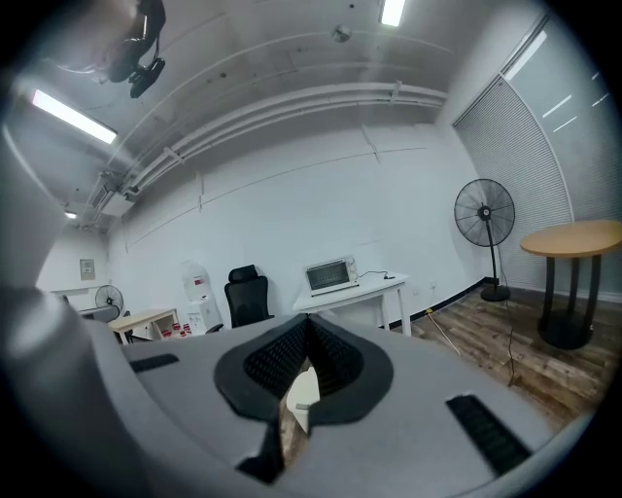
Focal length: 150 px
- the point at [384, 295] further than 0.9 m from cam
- Yes
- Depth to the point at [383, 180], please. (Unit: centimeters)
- 157.8 cm
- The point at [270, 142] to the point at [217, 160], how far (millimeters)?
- 868 mm
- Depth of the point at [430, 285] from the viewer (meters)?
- 1.461 m
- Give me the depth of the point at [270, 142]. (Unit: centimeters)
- 175.1 cm
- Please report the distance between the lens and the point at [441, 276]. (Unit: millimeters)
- 1450 mm
